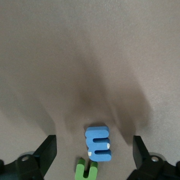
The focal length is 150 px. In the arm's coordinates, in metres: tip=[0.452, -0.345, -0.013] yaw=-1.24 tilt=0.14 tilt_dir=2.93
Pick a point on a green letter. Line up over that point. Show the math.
Green letter: at (79, 173)
Spot straight below the gripper: (94, 145)
Gap right in the image ≈ -0.016 m
Gap up in the image ≈ -0.027 m
Image right, in the arm's axes = (cos(yaw), sin(yaw)) = (cos(-1.24), sin(-1.24)) = (0.325, -0.946)
Image up, in the arm's axes = (-sin(yaw), cos(yaw)) = (0.946, 0.325)
Move = gap right × image right + gap up × image up = -0.016 × (0.325, -0.946) + (-0.027) × (0.946, 0.325) = (-0.031, 0.006) m
Target = tip + move = (0.452, -0.345) + (-0.031, 0.006) = (0.421, -0.339) m
Distance to move = √((-0.031)² + 0.006²) = 0.032 m
Lined up before the move (within 0.02 m)? 0.032 ≥ 0.02, so no
